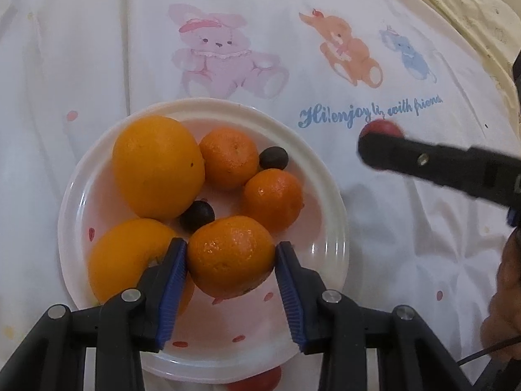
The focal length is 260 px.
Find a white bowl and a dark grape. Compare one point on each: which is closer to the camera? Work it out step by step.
White bowl: pixel (236, 339), depth ≈ 14.5 cm
Dark grape: pixel (273, 158), depth ≈ 18.6 cm
Compare the depths: 14.5 < 18.6
Answer: white bowl
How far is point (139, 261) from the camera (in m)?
0.112
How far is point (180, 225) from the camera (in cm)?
17.2
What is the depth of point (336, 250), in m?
0.169
